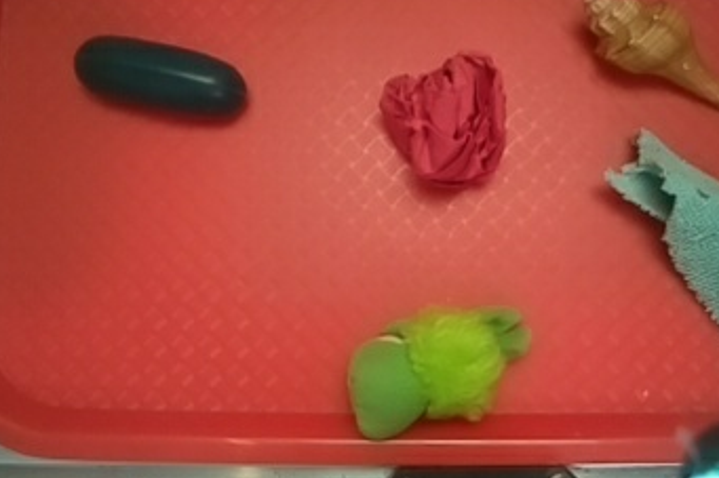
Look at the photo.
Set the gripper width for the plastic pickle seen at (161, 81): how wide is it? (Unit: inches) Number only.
1.1
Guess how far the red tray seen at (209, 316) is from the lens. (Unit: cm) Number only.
28.5
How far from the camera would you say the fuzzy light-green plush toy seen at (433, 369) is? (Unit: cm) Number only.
25.5
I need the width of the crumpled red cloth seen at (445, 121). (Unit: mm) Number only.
48
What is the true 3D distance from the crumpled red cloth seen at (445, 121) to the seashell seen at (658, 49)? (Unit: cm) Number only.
9.4
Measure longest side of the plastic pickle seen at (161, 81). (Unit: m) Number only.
0.073
